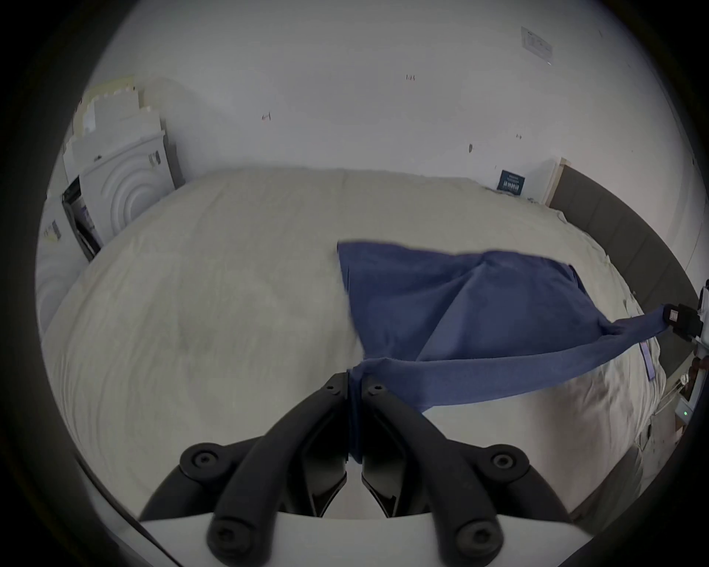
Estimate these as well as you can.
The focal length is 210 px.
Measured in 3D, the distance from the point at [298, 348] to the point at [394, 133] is ninety-seven centimetres.
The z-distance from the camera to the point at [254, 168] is eighty-four centimetres.
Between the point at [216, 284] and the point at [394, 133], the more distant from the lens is the point at [394, 133].
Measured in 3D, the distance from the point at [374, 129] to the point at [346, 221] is sixty-six centimetres.
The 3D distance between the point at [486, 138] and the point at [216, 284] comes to one hundred twenty-one centimetres.
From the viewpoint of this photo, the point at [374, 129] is seventy-seven centimetres away.
